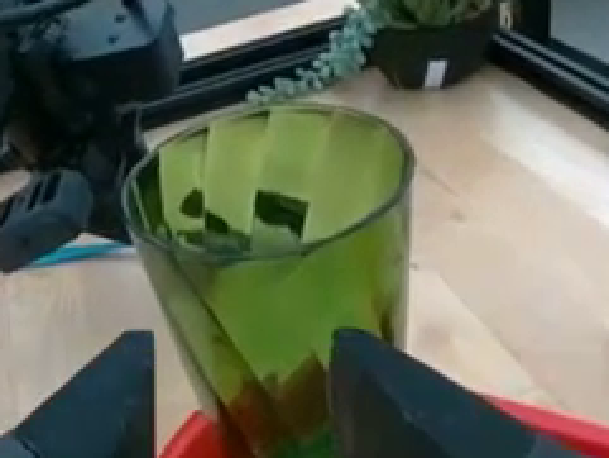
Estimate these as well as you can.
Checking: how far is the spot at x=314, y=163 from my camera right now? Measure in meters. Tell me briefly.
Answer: From the lens, the spot at x=314, y=163 is about 0.286 m away.
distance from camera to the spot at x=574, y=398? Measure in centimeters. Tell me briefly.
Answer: The spot at x=574, y=398 has a depth from the camera of 37.2 cm.
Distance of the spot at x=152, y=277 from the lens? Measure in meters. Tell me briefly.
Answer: Measured from the camera, the spot at x=152, y=277 is 0.245 m away.
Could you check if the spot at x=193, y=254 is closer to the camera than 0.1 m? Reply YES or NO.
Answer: NO.
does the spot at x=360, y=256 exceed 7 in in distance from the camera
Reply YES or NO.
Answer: YES.
